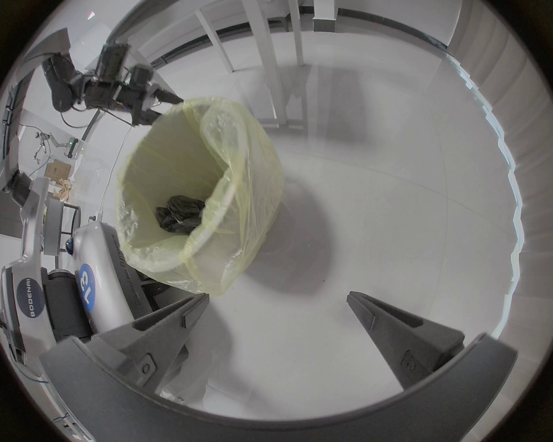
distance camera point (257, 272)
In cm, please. Roughly 34.4 centimetres.
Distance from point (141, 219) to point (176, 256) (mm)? Roughly 130 millimetres.
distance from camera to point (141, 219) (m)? Roughly 0.177 metres.
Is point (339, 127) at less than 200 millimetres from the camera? No.
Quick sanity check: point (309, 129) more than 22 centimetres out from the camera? Yes.
